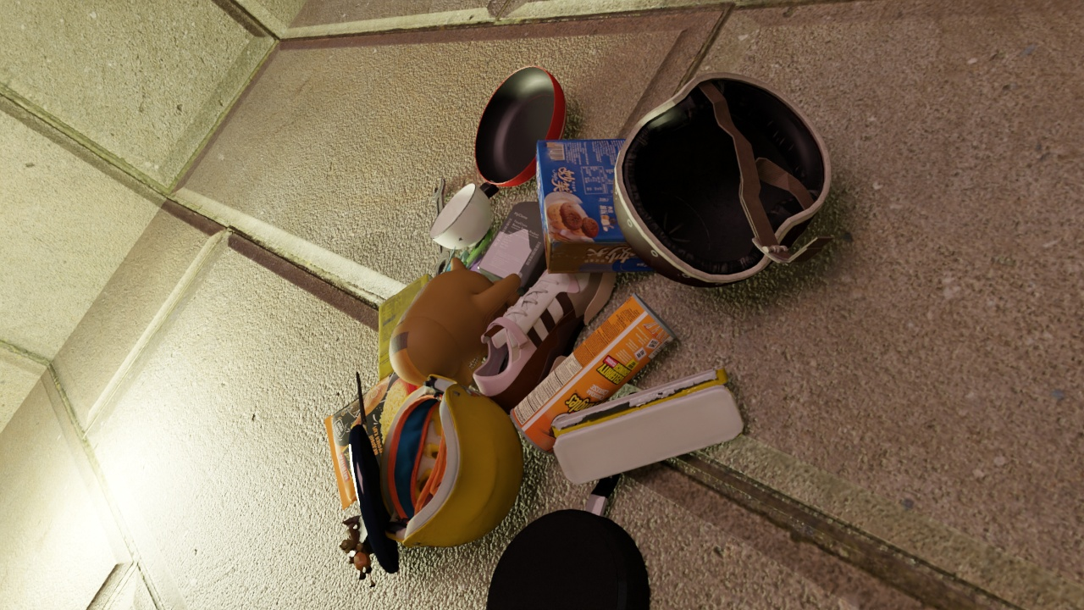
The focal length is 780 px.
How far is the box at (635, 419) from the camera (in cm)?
88.0
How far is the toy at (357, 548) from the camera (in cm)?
108.3
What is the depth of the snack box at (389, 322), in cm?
128.7
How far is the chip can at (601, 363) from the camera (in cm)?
96.2
